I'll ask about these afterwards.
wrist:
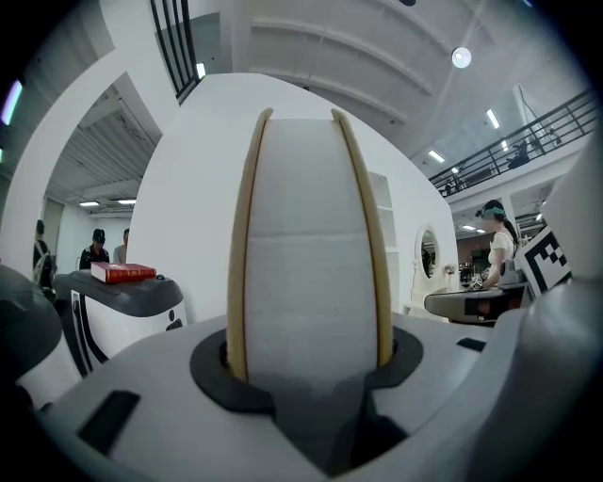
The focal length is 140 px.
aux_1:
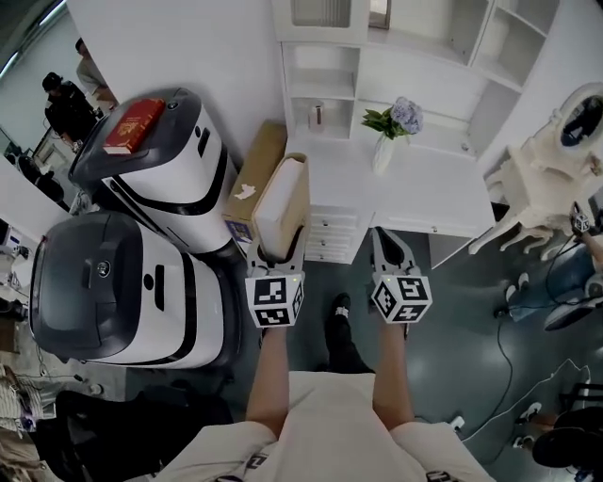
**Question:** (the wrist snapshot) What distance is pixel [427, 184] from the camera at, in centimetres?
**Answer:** 165.5 centimetres

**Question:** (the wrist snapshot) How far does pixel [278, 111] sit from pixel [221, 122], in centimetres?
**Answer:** 59.7 centimetres

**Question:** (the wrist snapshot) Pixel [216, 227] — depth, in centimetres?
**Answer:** 89.9 centimetres

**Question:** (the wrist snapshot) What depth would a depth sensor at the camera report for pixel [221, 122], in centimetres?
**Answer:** 102.5 centimetres

